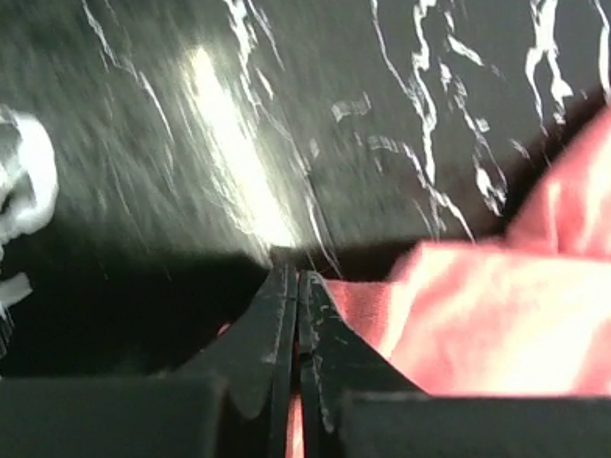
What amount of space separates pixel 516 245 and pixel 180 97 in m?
0.131

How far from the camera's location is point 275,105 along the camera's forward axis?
0.147 metres

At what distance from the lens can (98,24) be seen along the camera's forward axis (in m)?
0.117

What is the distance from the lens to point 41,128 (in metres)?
0.114

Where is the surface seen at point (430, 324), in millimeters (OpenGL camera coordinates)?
(37, -28, -181)

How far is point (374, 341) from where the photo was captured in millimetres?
161

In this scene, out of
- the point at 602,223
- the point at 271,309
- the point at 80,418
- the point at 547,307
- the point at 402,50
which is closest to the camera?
the point at 80,418

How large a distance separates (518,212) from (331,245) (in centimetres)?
9.3

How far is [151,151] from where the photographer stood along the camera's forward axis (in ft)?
0.422

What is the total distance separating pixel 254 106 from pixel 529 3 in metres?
0.122

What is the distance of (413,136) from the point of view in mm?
181

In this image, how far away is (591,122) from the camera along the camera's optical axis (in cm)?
24.8

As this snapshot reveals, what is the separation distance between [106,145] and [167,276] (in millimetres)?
32

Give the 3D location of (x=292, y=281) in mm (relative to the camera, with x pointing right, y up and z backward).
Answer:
(-3, -11, -133)

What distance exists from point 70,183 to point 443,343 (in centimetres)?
11.7

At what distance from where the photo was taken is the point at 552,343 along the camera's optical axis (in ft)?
0.693

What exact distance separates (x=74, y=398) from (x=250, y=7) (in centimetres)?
11.9

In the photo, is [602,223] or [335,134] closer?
[335,134]

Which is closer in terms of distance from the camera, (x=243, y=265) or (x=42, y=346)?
(x=42, y=346)

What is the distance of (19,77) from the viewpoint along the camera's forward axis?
0.360 feet

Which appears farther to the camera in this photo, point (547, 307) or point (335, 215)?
point (547, 307)

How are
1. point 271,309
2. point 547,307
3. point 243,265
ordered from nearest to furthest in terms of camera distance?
point 271,309 → point 243,265 → point 547,307

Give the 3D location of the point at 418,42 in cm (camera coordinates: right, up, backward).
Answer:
(3.3, 5.5, -17.6)
